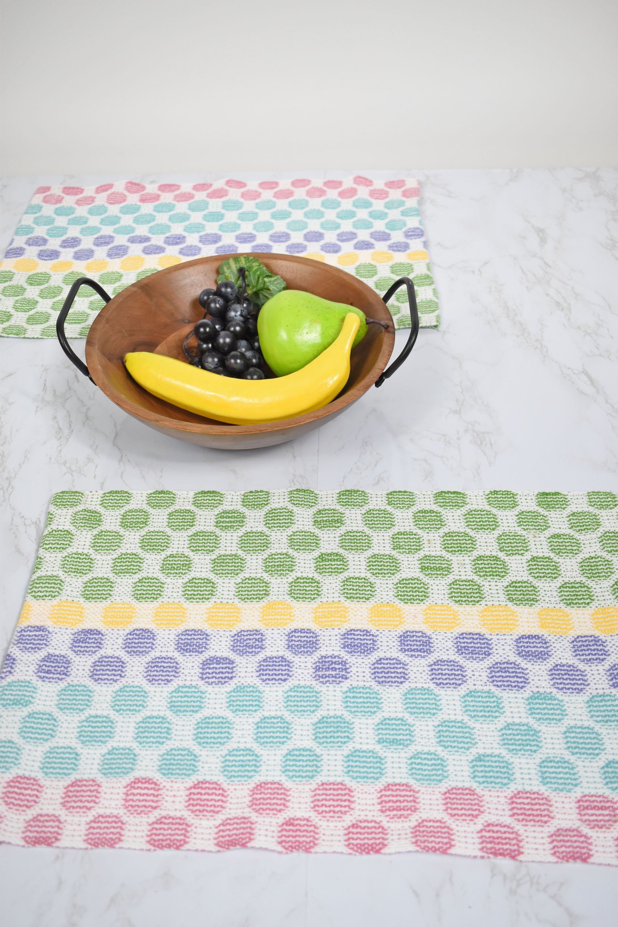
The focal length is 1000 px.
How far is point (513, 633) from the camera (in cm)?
80.5
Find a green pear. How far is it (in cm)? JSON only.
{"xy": [300, 328], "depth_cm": 87.4}
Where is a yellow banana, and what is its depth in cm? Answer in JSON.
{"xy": [248, 392], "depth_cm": 84.4}
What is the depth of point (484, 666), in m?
0.789
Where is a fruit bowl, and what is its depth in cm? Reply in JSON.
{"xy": [179, 312], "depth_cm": 96.4}
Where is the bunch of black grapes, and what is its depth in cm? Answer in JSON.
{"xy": [227, 333], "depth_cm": 89.5}
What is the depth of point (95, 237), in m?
1.200
